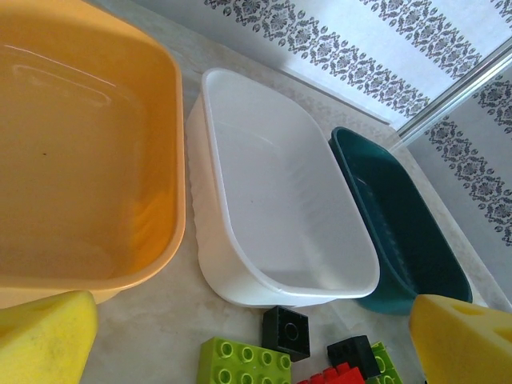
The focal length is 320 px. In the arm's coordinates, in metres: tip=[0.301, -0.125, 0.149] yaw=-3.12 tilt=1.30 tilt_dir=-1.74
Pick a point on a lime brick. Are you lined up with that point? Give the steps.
Lime brick: at (244, 362)
Spot straight below the gripper: below the image
Offset right in the image ≈ 0.071 m
Offset up in the image ≈ 0.025 m
Image right, in the arm's axes = (cos(yaw), sin(yaw)) = (cos(-3.12), sin(-3.12)) = (-1.000, -0.022)
Image up, in the arm's axes = (-sin(yaw), cos(yaw)) = (0.022, -1.000)
Move = offset right · image right + offset up · image up = 0.071 · (-1.000, -0.022) + 0.025 · (0.022, -1.000) = (-0.070, -0.027) m
New position = tip + move = (0.301, -0.125) + (-0.070, -0.027) = (0.231, -0.152) m
Length of the move = √((-0.070)² + (-0.027)²) = 0.075 m
Lined up (within 0.02 m)? 0.075 ≥ 0.02, so no
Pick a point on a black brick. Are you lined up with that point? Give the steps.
Black brick: at (286, 330)
Spot straight below the gripper: below the image
Offset right in the image ≈ 0.105 m
Offset up in the image ≈ 0.054 m
Image right, in the arm's axes = (cos(yaw), sin(yaw)) = (cos(-3.12), sin(-3.12)) = (-1.000, -0.022)
Image up, in the arm's axes = (-sin(yaw), cos(yaw)) = (0.022, -1.000)
Move = offset right · image right + offset up · image up = 0.105 · (-1.000, -0.022) + 0.054 · (0.022, -1.000) = (-0.104, -0.056) m
New position = tip + move = (0.301, -0.125) + (-0.104, -0.056) = (0.197, -0.181) m
Length of the move = √((-0.104)² + (-0.056)²) = 0.118 m
Lined up (within 0.02 m)? 0.118 ≥ 0.02, so no
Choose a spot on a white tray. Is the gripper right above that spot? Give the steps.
White tray: at (280, 208)
Spot straight below the gripper: below the image
Offset right in the image ≈ 0.120 m
Offset up in the image ≈ 0.196 m
Image right, in the arm's axes = (cos(yaw), sin(yaw)) = (cos(-3.12), sin(-3.12)) = (-1.000, -0.022)
Image up, in the arm's axes = (-sin(yaw), cos(yaw)) = (0.022, -1.000)
Move = offset right · image right + offset up · image up = 0.120 · (-1.000, -0.022) + 0.196 · (0.022, -1.000) = (-0.116, -0.199) m
New position = tip + move = (0.301, -0.125) + (-0.116, -0.199) = (0.185, -0.324) m
Length of the move = √((-0.116)² + (-0.199)²) = 0.230 m
Lined up (within 0.02 m)? 0.230 ≥ 0.02, so no
